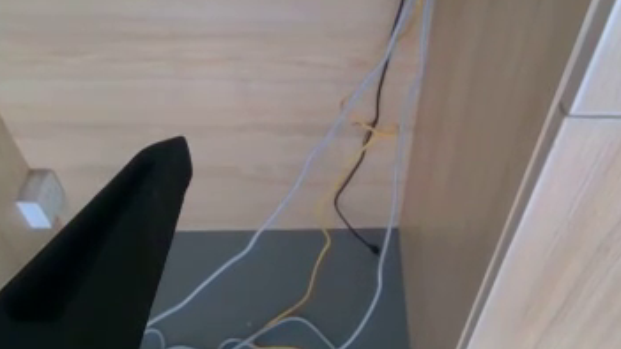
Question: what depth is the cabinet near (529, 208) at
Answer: 49 cm.

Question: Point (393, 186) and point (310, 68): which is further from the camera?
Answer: Point (393, 186).

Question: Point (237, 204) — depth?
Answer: 132 cm.

